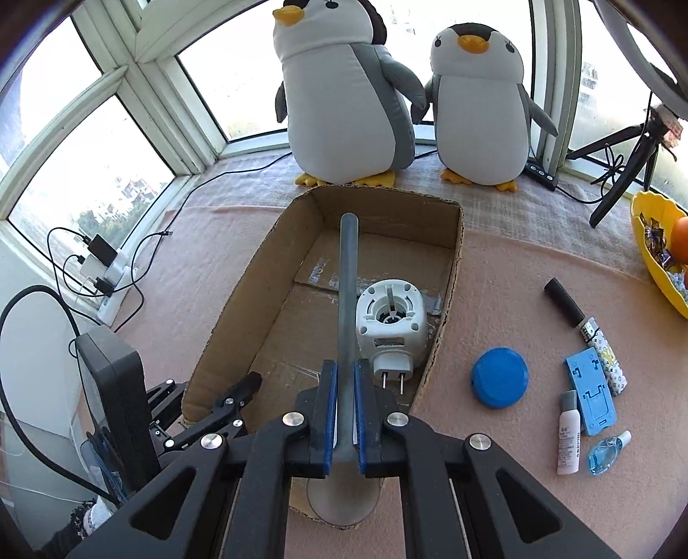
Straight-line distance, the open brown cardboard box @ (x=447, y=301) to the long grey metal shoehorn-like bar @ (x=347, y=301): 7.5 centimetres.
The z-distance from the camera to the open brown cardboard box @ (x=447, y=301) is 16.8 centimetres.
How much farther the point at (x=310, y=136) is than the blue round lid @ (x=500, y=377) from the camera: 11.7 centimetres.
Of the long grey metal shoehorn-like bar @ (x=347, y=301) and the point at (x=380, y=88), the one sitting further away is the point at (x=380, y=88).
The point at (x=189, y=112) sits 40.5 centimetres from the camera.
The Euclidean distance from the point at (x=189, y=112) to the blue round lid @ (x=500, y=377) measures 70.7 centimetres.
